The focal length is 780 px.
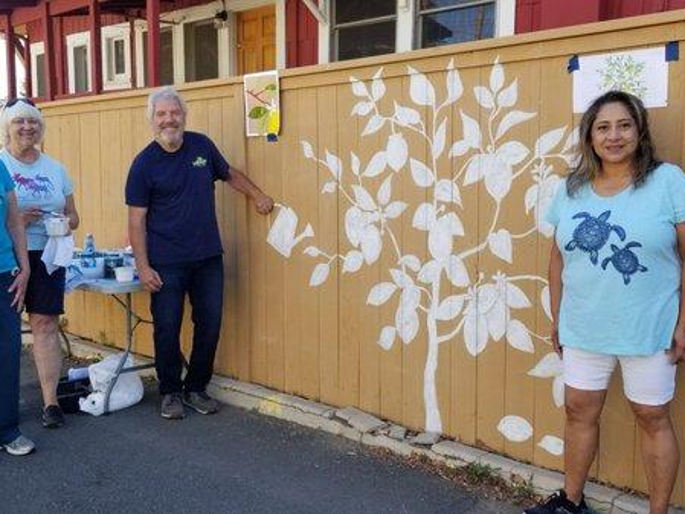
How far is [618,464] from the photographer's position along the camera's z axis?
11.2 feet

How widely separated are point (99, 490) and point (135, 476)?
20 centimetres

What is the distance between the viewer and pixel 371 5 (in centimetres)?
816

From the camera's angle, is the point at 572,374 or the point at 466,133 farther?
the point at 466,133

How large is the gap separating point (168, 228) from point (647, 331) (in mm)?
2567

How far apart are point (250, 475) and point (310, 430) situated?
648 millimetres

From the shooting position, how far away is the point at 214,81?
484 centimetres

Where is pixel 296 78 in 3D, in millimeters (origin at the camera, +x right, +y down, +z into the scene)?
(-259, -1009, 4391)

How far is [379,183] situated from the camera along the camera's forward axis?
4.09m

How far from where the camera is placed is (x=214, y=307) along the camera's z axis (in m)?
4.52

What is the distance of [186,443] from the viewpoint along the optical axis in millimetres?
4191

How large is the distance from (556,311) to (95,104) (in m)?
4.00

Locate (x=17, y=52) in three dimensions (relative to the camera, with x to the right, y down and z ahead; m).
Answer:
(-5.49, -3.46, 12.94)

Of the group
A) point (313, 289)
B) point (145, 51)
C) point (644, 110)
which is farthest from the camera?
point (145, 51)

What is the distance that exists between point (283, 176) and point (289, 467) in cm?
167

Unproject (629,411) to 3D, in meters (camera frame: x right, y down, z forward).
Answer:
(1.21, 0.65, 3.34)

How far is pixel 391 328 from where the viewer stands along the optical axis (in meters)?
4.13

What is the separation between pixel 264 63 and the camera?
31.4ft

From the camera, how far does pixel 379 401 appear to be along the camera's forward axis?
4250 millimetres

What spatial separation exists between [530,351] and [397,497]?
0.90 meters

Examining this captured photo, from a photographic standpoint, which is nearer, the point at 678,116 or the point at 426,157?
the point at 678,116

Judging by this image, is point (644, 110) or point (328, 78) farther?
point (328, 78)

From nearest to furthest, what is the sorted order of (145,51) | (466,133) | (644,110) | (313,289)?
(644,110)
(466,133)
(313,289)
(145,51)
